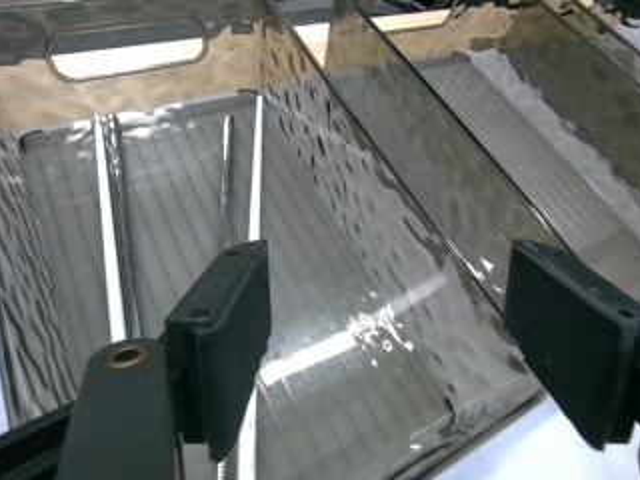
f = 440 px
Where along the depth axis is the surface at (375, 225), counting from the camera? Approximately 22.3cm.
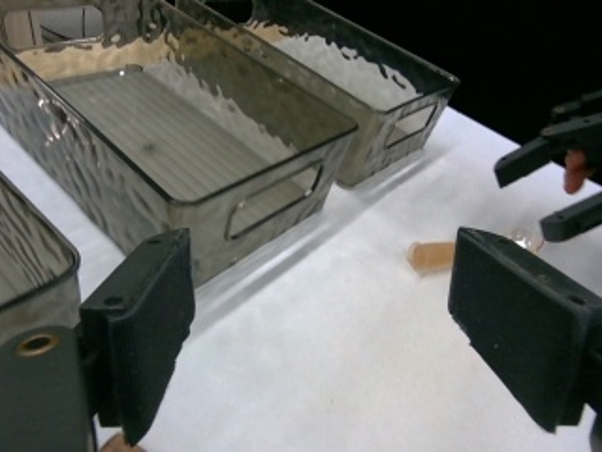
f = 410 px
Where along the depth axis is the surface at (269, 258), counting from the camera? Approximately 27.6cm.
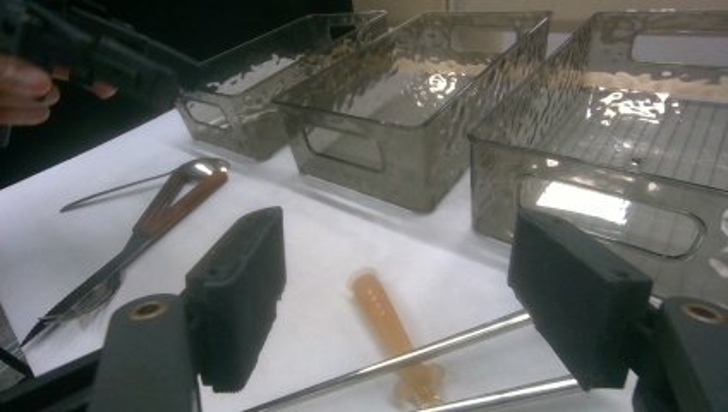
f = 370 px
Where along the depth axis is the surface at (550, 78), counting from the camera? Approximately 30.3cm.
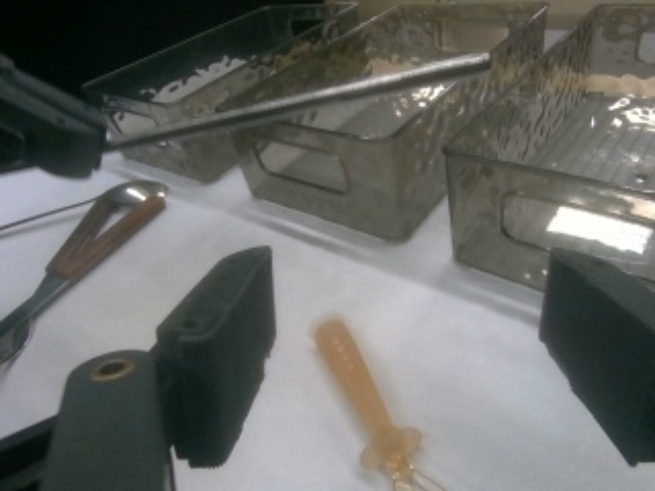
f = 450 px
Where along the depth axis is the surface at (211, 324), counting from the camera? Approximately 6.8cm.
